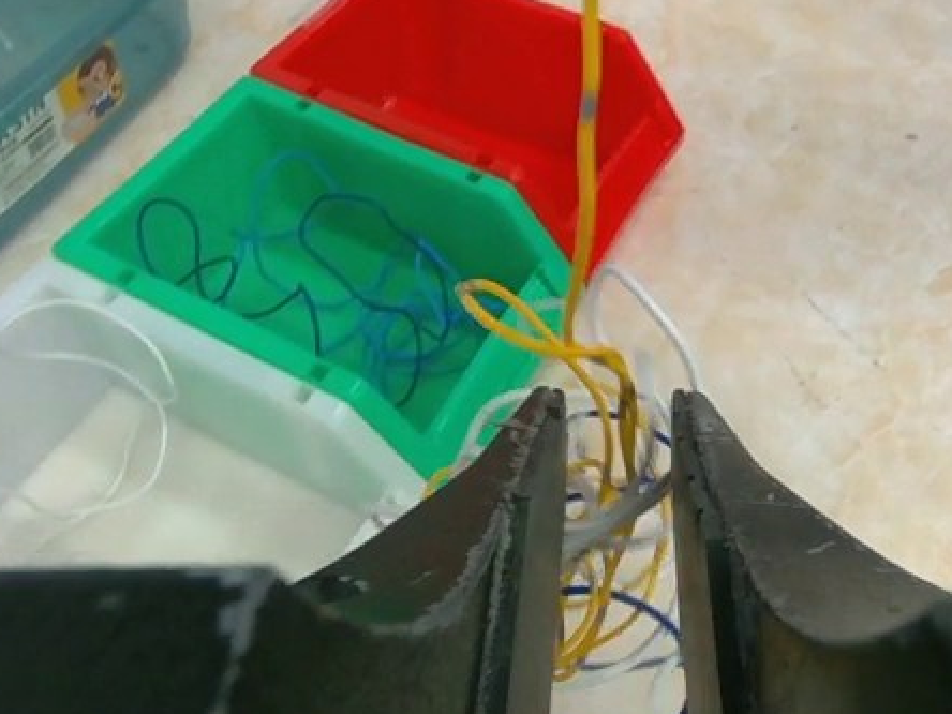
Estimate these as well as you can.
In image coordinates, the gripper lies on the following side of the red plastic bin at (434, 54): right.
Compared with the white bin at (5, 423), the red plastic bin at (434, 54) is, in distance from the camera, farther.
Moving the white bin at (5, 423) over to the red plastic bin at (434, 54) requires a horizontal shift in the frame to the right.
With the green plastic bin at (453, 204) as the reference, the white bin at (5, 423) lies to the left in the picture.
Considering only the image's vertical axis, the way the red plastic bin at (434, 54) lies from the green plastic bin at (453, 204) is up.
